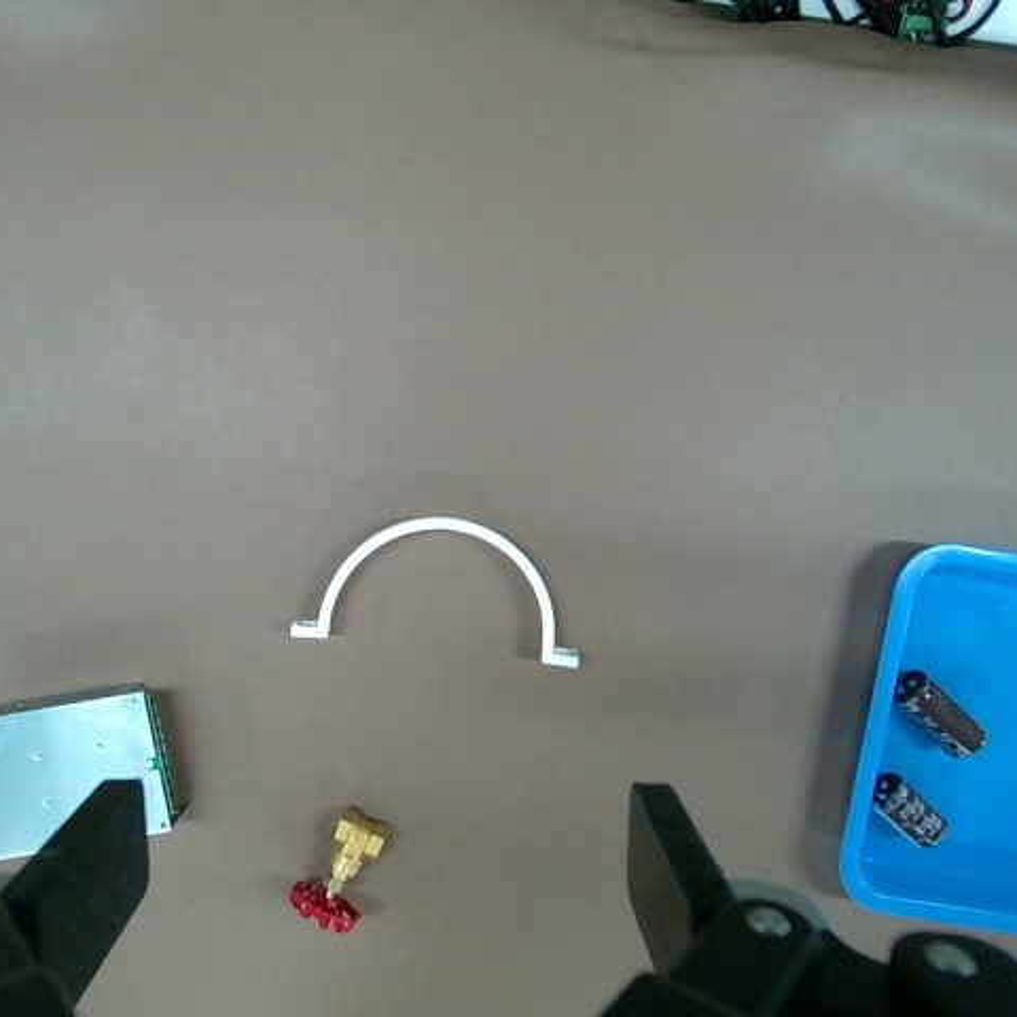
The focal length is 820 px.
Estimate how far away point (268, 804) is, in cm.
59.0
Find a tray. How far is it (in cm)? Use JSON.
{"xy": [1009, 630], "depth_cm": 58.6}
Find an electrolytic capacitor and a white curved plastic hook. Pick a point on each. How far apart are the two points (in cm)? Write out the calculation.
Electrolytic capacitor: at (920, 698), depth ≈ 56.2 cm
White curved plastic hook: at (439, 524), depth ≈ 55.7 cm
Gap in the image plane ≈ 35.3 cm
Depth gap = 56.2 - 55.7 = 0.5 cm
Straight-line distance = √(gap in the image plane² + depth gap²) = √(35.3² + 0.5²) = 35.3 cm
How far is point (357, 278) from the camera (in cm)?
56.7
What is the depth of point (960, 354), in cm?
57.5
